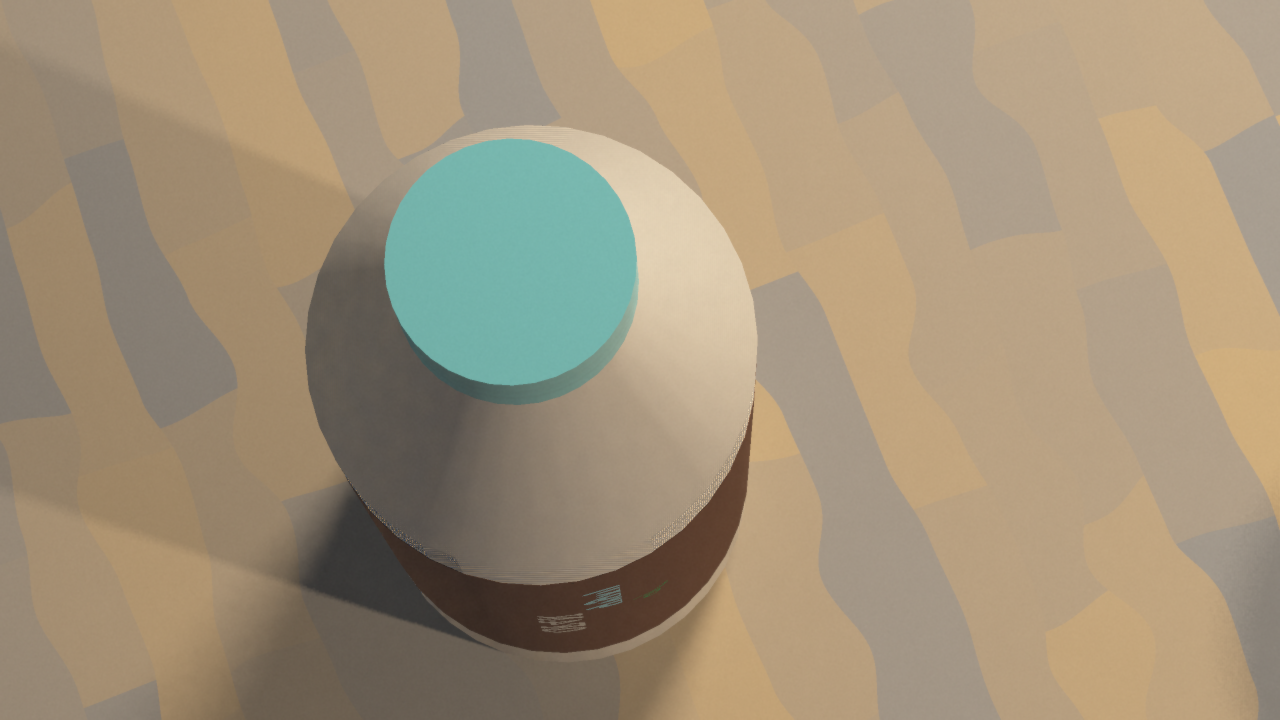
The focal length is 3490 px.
Tell me the depth offset from the bottle at column 541, row 386 to point column 132, row 563. No need to be exact.
16 centimeters.

Could you estimate how far point column 251, row 490 is from the camera? No need to be exact.
58 centimeters.

Does point column 487, row 536 lie farther from the camera than point column 896, row 629?
No.

Taking depth into account, what's the distance between the bottle at column 541, row 386 and point column 251, row 490? No need to be exact.
17 centimeters.

